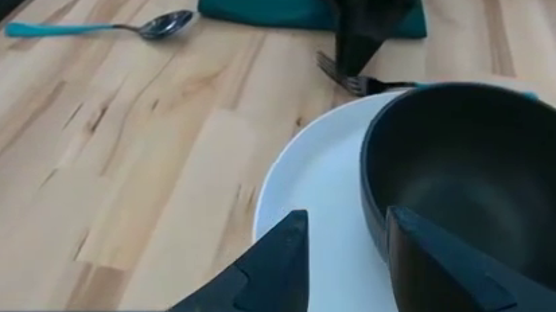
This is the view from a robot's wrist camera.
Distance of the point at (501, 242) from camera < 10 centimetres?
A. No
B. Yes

A

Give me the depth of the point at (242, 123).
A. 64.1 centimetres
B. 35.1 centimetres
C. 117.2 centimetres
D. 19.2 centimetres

B

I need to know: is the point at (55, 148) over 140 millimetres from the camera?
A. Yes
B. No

A

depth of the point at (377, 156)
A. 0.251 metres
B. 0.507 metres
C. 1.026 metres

A

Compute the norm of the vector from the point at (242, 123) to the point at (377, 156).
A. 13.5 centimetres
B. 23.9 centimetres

A

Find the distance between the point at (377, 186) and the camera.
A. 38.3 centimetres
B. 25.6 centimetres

B

